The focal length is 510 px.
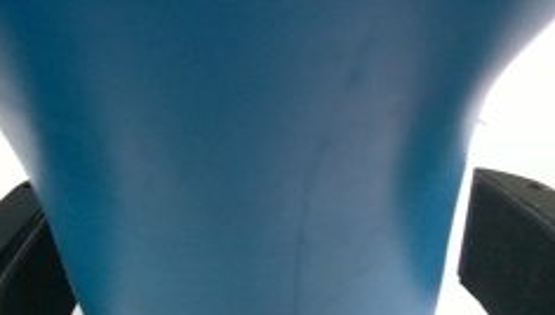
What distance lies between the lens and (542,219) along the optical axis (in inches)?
3.15

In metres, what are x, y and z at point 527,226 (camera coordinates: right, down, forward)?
(0.038, 0.011, 0.082)

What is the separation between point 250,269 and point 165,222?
1.1 cm

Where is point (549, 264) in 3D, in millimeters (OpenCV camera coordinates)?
(39, 16, 78)

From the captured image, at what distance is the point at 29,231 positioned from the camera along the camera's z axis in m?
0.07

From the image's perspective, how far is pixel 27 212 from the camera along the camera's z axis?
0.07m

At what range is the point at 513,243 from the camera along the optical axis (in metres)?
0.09

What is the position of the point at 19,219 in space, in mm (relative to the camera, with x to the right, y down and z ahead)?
(-39, 9, 73)

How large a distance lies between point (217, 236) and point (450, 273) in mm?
120

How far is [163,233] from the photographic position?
0.181 feet

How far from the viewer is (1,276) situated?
2.47 inches

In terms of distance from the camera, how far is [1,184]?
0.589 ft

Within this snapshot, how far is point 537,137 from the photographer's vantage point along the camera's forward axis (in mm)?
196

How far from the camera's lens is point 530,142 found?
194mm

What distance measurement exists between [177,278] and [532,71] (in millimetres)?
203
